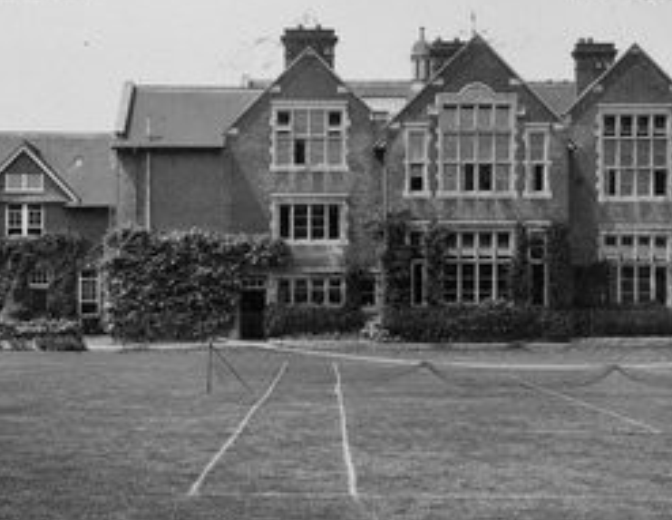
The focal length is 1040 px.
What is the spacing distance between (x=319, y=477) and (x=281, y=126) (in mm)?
33094

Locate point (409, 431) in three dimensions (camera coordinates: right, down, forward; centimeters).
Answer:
(118, 274, 1648)

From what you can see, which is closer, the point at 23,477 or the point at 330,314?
the point at 23,477

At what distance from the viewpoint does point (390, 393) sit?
889 inches

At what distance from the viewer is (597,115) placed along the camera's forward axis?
44.3 meters

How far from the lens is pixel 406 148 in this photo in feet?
143

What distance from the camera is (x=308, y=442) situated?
15.2 meters

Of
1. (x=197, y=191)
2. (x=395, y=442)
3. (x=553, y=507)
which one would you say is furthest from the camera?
(x=197, y=191)

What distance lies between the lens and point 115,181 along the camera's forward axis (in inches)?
2000

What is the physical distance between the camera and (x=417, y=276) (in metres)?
43.1

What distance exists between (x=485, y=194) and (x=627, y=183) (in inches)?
249

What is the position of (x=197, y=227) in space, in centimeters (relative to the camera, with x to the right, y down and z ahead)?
(-591, -140, 4470)

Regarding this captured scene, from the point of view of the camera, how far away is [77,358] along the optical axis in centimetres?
3500

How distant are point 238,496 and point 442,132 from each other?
33.8 m

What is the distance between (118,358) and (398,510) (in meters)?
26.0

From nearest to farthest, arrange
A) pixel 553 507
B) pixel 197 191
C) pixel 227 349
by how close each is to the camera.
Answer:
pixel 553 507
pixel 227 349
pixel 197 191

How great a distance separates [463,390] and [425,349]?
14.9 meters

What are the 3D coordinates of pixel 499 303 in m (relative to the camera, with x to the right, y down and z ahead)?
(6.71, 1.78, 42.12)

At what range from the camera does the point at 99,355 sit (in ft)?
121

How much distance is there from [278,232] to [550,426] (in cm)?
2762

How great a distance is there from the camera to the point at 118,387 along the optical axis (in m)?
23.8

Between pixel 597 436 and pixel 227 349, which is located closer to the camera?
pixel 597 436
